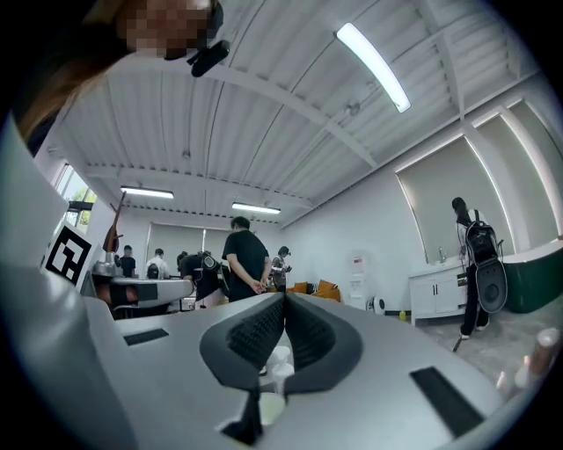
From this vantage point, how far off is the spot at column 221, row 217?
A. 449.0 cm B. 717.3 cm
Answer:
A.
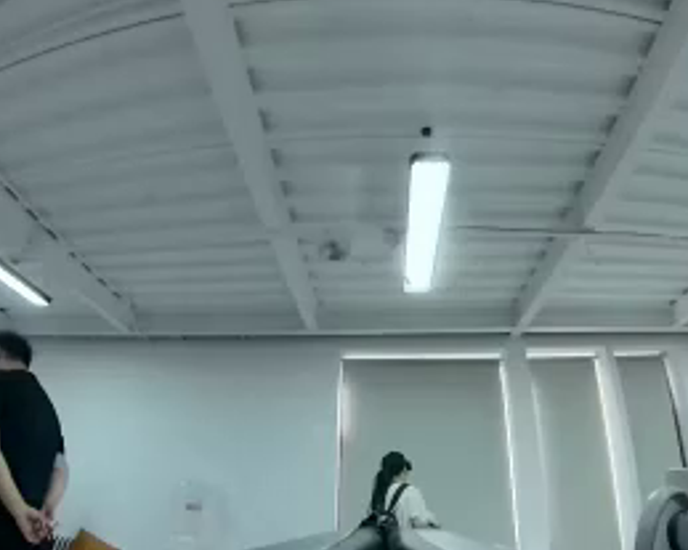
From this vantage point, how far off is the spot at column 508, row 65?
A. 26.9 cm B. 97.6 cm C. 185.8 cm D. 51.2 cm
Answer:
C.
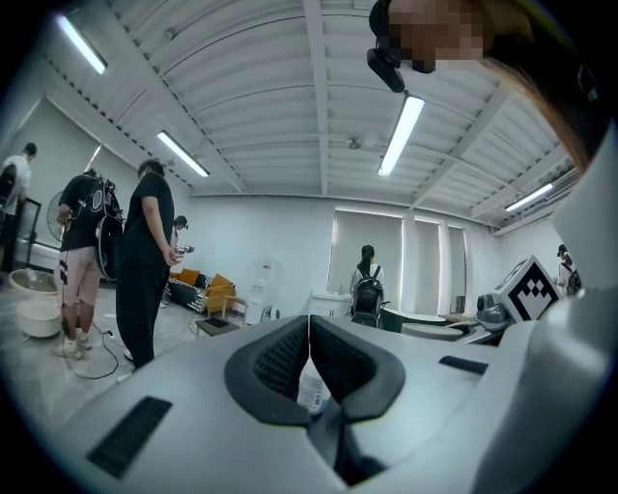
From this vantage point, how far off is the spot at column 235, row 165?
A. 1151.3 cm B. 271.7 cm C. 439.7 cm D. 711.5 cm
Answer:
B.
